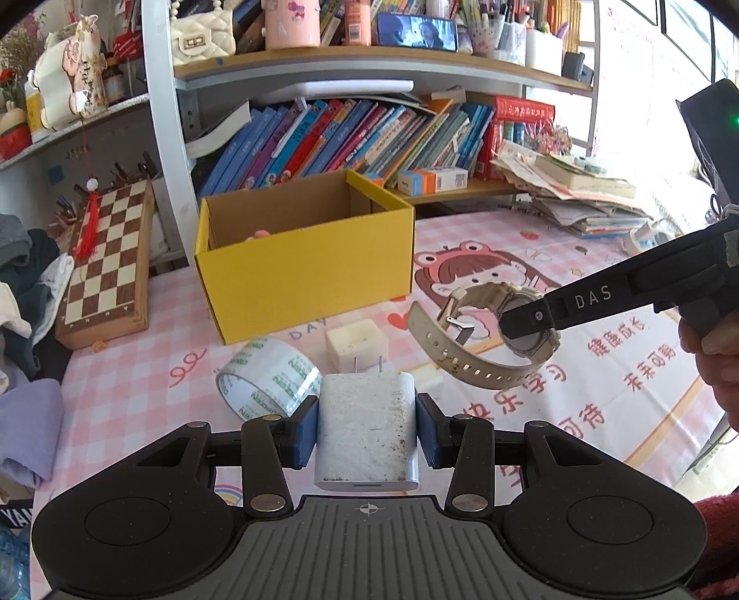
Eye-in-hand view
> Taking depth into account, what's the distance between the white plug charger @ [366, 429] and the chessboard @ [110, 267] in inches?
18.1 in
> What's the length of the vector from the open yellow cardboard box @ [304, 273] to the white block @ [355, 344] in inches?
3.8 in
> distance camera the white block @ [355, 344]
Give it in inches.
13.0 in
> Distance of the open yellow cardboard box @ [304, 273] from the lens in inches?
14.2 in
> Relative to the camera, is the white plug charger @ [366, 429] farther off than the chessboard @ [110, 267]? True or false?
false
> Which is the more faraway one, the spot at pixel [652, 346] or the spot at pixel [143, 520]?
the spot at pixel [652, 346]
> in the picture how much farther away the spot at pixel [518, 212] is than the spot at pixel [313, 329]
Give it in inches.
11.6 in
